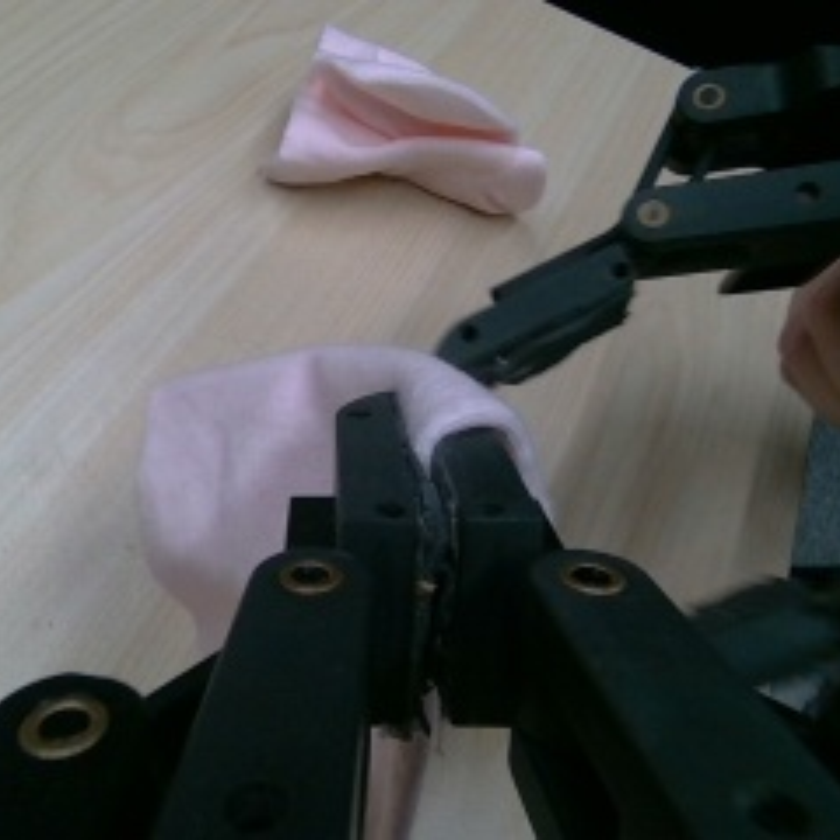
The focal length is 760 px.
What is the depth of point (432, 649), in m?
0.081
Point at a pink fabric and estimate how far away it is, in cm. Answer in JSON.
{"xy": [383, 120], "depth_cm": 24.7}
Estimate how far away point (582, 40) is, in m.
0.369
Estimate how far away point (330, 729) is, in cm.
5.3
